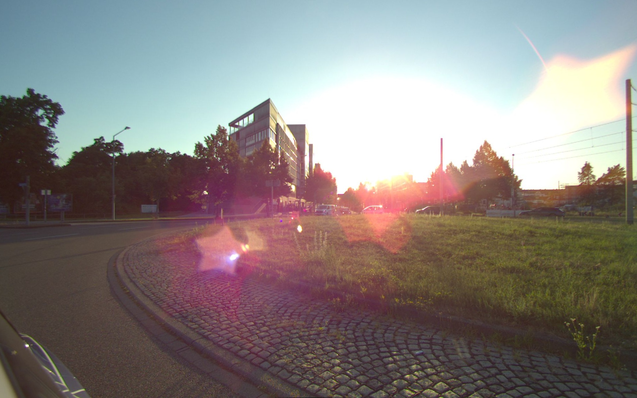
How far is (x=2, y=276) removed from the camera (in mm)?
7022

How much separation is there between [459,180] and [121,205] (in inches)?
2559

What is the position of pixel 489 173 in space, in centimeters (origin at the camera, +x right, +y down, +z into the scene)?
(3493, -477, 6568)

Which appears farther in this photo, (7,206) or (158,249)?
(7,206)

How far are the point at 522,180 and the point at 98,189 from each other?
77280mm

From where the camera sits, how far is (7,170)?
39.4m

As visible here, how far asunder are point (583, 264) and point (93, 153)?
7243cm

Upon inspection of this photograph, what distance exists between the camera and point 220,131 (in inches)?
1962

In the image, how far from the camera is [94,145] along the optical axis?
6817 centimetres

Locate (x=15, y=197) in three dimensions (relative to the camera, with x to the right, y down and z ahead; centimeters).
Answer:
(-3579, -10, 3973)

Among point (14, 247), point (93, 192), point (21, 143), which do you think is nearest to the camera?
point (14, 247)

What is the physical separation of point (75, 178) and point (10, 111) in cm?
2178

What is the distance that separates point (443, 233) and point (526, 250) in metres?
4.10

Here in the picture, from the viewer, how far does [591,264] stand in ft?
19.8

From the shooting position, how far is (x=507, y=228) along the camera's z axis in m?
13.3

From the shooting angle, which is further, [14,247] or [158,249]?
[14,247]

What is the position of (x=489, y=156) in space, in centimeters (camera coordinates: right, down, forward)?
(3601, -820, 6782)

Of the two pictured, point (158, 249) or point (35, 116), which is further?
point (35, 116)

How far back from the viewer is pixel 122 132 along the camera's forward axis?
123ft

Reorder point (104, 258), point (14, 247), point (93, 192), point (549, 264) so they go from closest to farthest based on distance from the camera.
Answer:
point (549, 264) < point (104, 258) < point (14, 247) < point (93, 192)

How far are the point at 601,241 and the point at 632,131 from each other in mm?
15904

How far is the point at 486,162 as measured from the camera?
68.8 meters

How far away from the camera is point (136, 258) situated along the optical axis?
8892 millimetres
